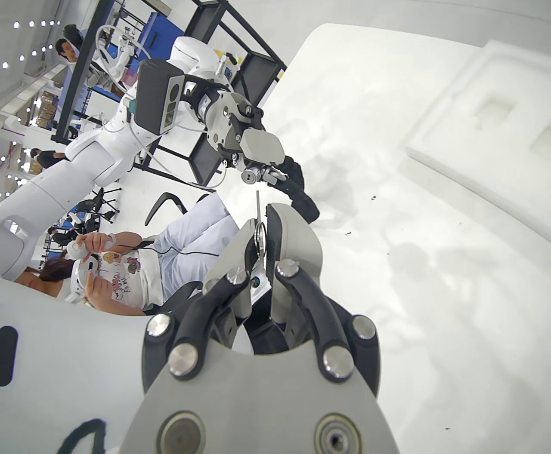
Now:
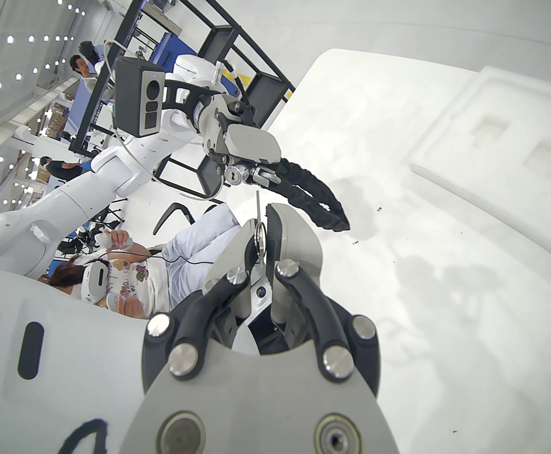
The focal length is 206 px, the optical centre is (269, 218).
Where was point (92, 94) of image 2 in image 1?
[72, 76]
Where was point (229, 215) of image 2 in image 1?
[221, 204]
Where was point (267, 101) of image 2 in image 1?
[259, 82]
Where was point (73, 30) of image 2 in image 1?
[59, 14]
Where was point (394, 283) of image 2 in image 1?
[387, 273]
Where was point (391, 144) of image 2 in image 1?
[387, 126]
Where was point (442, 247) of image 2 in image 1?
[438, 236]
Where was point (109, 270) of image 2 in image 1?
[99, 263]
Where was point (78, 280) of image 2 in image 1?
[68, 274]
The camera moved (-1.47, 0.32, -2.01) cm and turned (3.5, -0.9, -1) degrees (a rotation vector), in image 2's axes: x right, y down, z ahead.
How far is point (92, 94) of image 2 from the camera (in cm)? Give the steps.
Match in image 1: (72, 76)
Lens distortion: too large to triangulate
Depth ≈ 70.3 cm
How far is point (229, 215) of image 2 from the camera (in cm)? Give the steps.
Match in image 1: (221, 204)
Lens distortion: small
Corrected for the turn = (221, 204) rotated by (-3.5, 0.9, 1) degrees = (225, 216)
Shift in x = 225 - 229 = -4 px, too small to triangulate
Depth ≈ 90.1 cm
